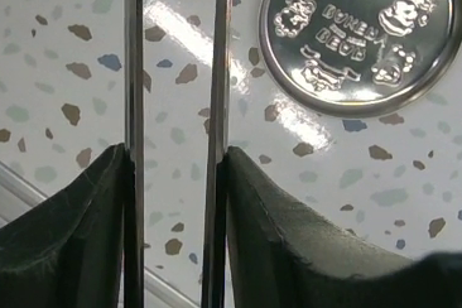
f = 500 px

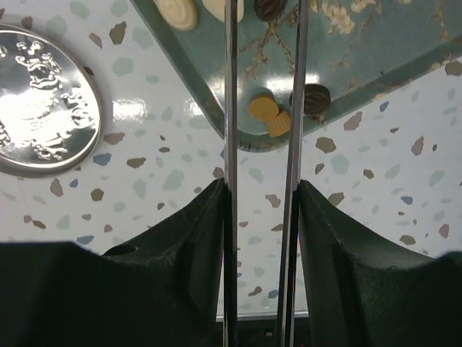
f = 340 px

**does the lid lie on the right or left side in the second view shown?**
left

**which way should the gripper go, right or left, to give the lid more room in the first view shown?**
left

